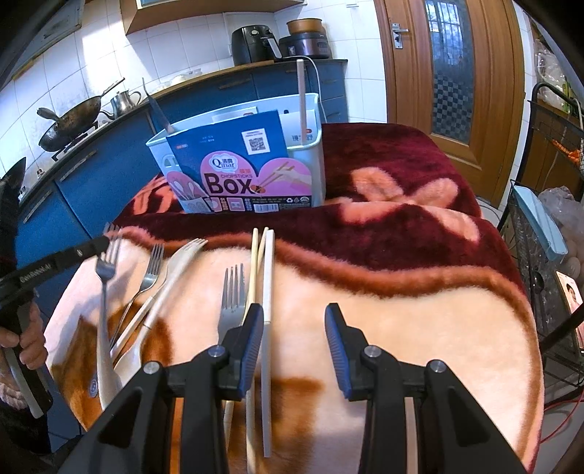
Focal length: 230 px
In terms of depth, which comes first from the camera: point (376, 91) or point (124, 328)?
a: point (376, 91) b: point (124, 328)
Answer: b
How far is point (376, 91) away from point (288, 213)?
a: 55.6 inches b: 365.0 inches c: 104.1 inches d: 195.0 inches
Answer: a
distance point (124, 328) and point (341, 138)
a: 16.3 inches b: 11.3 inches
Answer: a
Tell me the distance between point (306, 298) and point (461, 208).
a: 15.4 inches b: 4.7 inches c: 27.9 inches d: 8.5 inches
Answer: d
